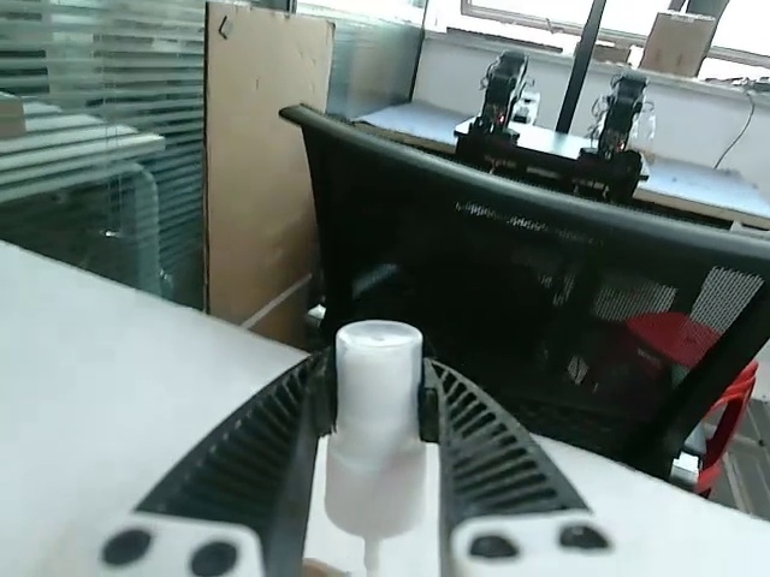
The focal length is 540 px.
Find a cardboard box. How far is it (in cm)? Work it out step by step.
Location: (680, 36)
Edge pixels: (647, 37), (708, 49)
Apparent size = sqrt((708 - 647)^2 + (49 - 37)^2) = 62 px
Physical size ≈ 19.2 cm
Distance = focal length * physical size / apparent size = 540 * 19.2 / 62 = 167.2 cm
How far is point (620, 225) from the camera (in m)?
0.386
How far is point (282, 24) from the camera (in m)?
1.156
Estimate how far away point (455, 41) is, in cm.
199.8
